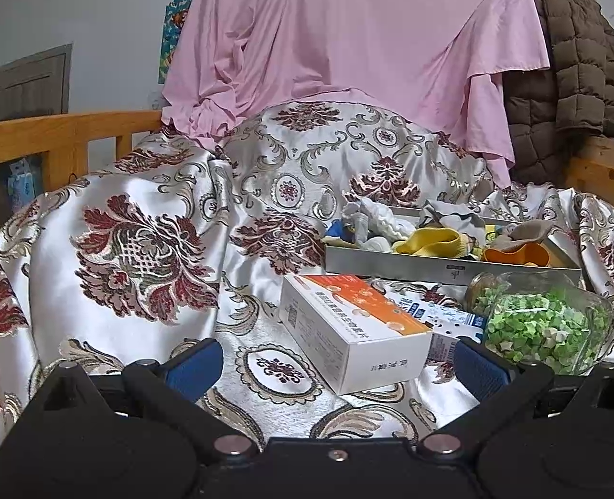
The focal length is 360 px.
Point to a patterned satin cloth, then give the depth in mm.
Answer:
[134,261], 283 mm

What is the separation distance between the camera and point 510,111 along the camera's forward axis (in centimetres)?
85.2

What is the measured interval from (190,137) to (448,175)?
611mm

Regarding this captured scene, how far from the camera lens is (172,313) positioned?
0.264 meters

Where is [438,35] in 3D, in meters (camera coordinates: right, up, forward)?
(0.450, 0.770, 1.047)

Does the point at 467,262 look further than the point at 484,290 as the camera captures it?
Yes

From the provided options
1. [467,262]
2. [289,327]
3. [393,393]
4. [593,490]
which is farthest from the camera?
[467,262]

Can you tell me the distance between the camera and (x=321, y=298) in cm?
29.5

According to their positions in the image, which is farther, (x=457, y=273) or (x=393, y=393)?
(x=457, y=273)

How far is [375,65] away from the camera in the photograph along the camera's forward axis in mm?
1090

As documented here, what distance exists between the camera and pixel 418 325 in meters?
0.267

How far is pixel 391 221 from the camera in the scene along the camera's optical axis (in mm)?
501

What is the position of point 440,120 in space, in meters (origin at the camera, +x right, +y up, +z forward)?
(0.439, 0.436, 1.086)

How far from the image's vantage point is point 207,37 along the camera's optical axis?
1.082 meters

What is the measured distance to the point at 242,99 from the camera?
1.091 metres

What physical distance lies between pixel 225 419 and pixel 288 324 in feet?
0.416

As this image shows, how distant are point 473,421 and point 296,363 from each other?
0.734 feet

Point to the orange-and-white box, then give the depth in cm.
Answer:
(353, 332), 24.4 cm

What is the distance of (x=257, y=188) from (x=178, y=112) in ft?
1.304
